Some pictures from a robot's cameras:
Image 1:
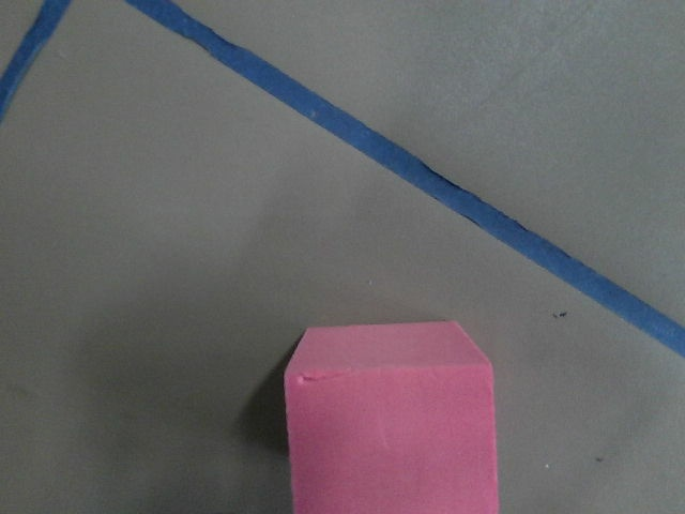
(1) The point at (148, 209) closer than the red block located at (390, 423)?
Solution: No.
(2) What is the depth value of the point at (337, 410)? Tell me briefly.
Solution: The camera is 5.8 inches from the point at (337, 410).
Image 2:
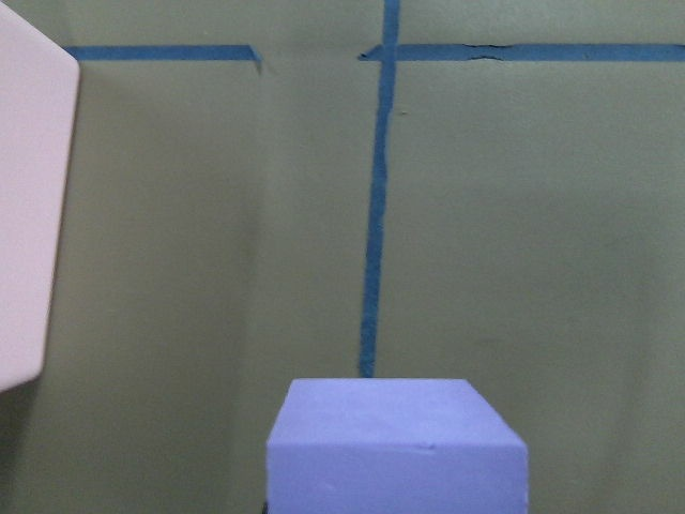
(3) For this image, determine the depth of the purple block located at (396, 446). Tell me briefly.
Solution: I'd say 3.9 inches.
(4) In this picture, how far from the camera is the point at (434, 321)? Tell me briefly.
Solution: 11.7 inches from the camera.
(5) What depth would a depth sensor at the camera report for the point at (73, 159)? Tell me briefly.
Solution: That's 13.4 inches.
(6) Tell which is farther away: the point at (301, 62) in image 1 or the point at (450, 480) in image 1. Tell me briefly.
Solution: Farther: the point at (301, 62) in image 1
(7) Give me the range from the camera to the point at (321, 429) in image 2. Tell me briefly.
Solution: Close to 4.1 inches.
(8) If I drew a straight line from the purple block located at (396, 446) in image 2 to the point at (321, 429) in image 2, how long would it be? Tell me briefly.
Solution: Just about 0.7 inches.
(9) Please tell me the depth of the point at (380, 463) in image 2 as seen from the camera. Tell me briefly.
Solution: 3.9 inches.
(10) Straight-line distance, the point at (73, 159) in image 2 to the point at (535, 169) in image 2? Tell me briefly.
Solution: Looks like 12.0 inches.
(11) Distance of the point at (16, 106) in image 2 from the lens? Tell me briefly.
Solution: I'd estimate 11.3 inches.
